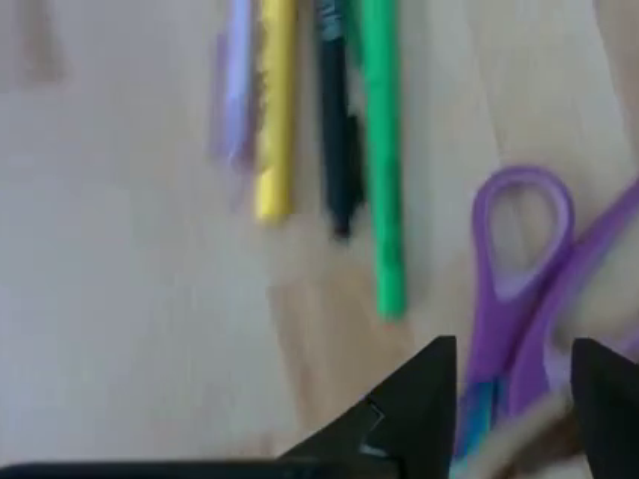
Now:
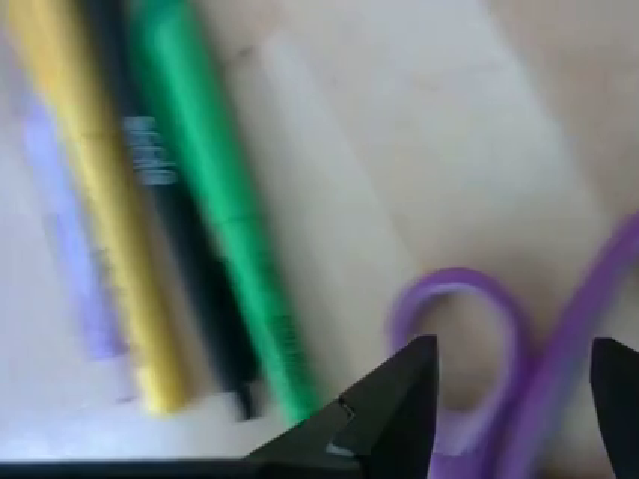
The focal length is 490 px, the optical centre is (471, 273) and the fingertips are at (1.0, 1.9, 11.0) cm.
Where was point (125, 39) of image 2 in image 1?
out of view
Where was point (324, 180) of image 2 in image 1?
[447, 78]
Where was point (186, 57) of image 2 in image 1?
out of view
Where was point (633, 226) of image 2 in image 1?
out of view
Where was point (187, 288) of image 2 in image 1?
[321, 121]
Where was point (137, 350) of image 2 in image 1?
[265, 157]
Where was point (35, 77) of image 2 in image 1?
out of view
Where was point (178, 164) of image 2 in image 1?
[347, 23]
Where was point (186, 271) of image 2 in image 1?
[324, 108]
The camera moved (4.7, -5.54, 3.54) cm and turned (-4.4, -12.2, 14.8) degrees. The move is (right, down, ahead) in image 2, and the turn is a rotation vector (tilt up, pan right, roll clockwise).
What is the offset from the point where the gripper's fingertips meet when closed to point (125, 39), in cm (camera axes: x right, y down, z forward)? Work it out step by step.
Match in image 1: out of view, so can't triangulate
Depth by eye ≈ 11.7 cm
Right of the camera ≈ -8.4 cm
Down from the camera ≈ -5.7 cm
Offset = (right, down, depth) - fingertips = (-8.4, -5.7, 11.7) - (1.0, 1.9, 11.0) = (-9.4, -7.6, 0.7) cm
Between the fingers? no
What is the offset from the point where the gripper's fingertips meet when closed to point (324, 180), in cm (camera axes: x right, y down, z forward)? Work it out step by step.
Match in image 1: (447, 78)
Lens distortion: small
With the camera's turn undone = (447, 78) rotated by (4.4, 12.2, -14.8) degrees = (496, 33)
Shift in x = 496 - 324 = 172 px
Pixels from centre = 496 - 471 = 25 px
Depth = (focal length · move right - pixels from centre · move ahead) / shift = (490 · 4.7 - 25 · 3.54) / 172 = (2303 - 88.5) / 172 = 2214.5 / 172 = 12.9 cm
Right of the camera = (x - centre x) · depth / focal length = (324 - 471) · 12.9 / 490 = -3.9 cm
Down from the camera = (y - centre y) · depth / focal length = (180 - 273) · 12.9 / 490 = -2.4 cm
Offset = (right, down, depth) - fingertips = (-3.9, -2.4, 12.9) - (1.0, 1.9, 11.0) = (-4.9, -4.3, 1.9) cm
Between the fingers? no
